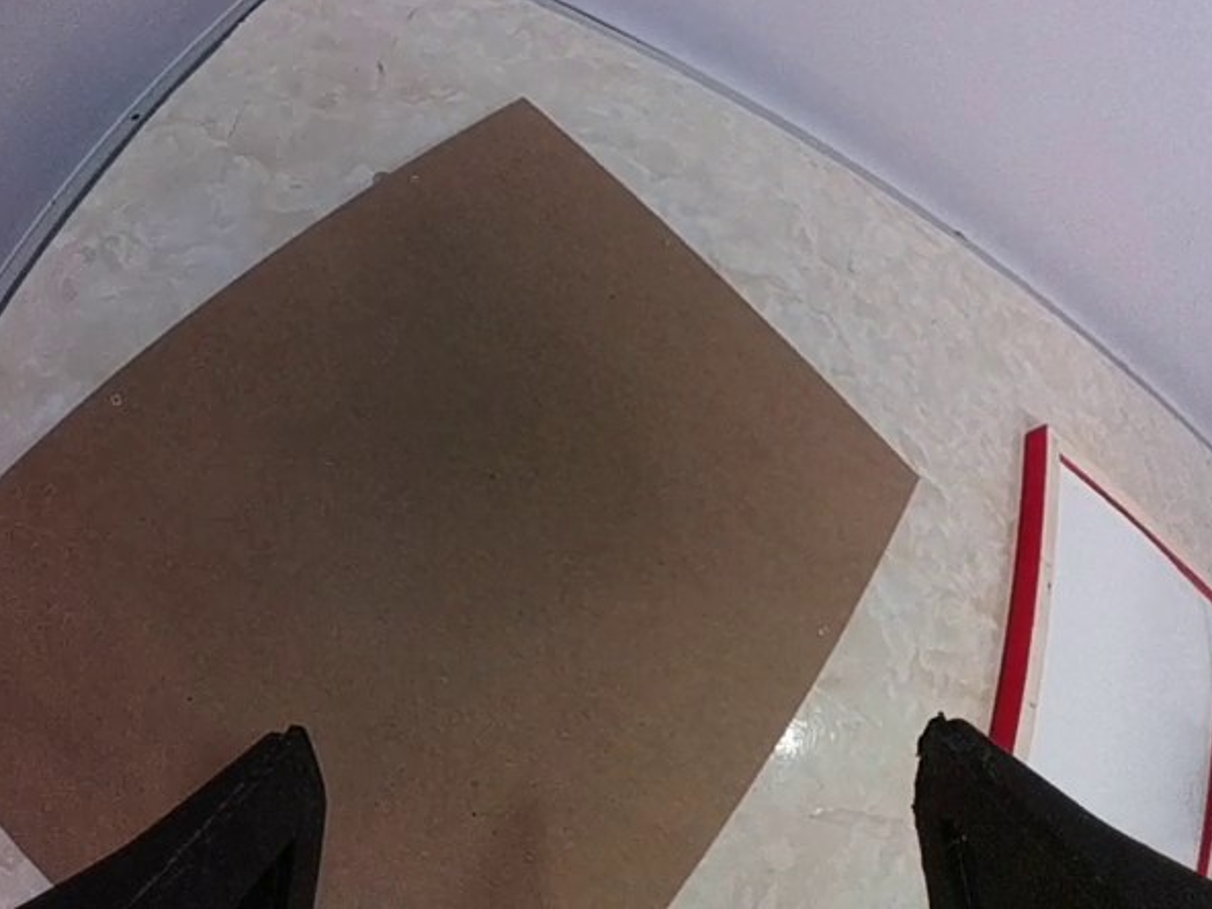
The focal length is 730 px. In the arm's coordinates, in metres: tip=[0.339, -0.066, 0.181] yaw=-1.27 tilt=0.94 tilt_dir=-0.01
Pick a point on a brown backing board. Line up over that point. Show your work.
Brown backing board: at (478, 498)
Going straight down, the gripper lands at: (429, 743)
Gap right in the image: about 0.015 m
Gap up in the image: about 0.096 m
Image right, in the arm's axes = (cos(yaw), sin(yaw)) = (cos(-1.27), sin(-1.27)) = (0.296, -0.955)
Image up, in the arm's axes = (-sin(yaw), cos(yaw)) = (0.955, 0.296)
Move = gap right * image right + gap up * image up = 0.015 * (0.296, -0.955) + 0.096 * (0.955, 0.296) = (0.096, 0.014) m
New position = tip + move = (0.339, -0.066) + (0.096, 0.014) = (0.435, -0.052) m
Length of the move = sqrt(0.096^2 + 0.014^2) = 0.097 m
Lined up before moving (within 0.02 m)? 0.097 >= 0.02, so no
